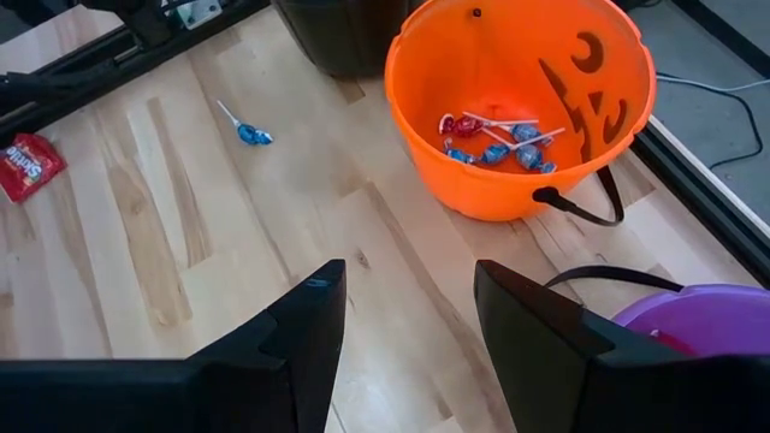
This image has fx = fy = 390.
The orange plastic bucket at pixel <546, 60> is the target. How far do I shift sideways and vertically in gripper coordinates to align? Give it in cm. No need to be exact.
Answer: In the gripper frame, pointing the fingers straight at the orange plastic bucket at pixel <546, 60> calls for a shift of 13cm right and 6cm up.
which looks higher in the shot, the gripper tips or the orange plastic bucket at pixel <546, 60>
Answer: In the shot, the orange plastic bucket at pixel <546, 60> appears higher than the gripper tips.
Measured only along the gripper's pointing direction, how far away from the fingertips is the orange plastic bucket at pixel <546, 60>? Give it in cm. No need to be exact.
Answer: 28cm forward.
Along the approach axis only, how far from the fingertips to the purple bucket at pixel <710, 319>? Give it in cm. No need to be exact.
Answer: It's 10cm.
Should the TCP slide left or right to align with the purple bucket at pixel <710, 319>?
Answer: right
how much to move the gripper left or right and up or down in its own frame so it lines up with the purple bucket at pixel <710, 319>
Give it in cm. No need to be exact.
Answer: In the gripper's own frame, pointing the fingers straight at the purple bucket at pixel <710, 319> calls for a shift of 19cm right and 9cm down.
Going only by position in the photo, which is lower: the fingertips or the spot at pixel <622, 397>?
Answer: The spot at pixel <622, 397> is lower in the photo.
